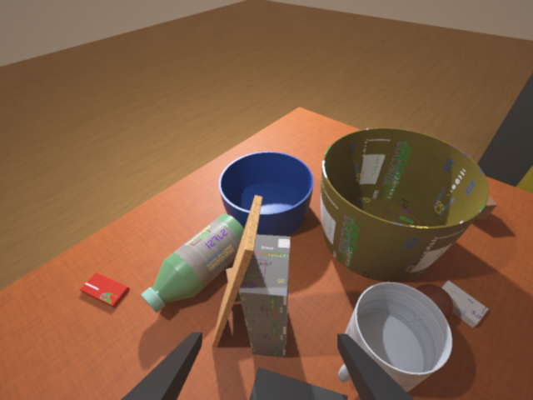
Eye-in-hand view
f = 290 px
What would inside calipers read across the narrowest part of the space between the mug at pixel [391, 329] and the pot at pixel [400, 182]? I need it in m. 0.037
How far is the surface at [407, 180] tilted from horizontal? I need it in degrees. 83
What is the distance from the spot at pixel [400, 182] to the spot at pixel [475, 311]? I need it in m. 0.207
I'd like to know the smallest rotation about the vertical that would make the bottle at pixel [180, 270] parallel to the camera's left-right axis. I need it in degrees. 49
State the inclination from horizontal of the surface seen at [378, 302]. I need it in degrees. 90
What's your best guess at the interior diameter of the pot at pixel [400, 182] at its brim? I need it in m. 0.188
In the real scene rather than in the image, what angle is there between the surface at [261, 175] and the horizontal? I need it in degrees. 82
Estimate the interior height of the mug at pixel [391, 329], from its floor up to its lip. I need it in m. 0.072
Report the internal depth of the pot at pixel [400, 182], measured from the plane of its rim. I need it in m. 0.130
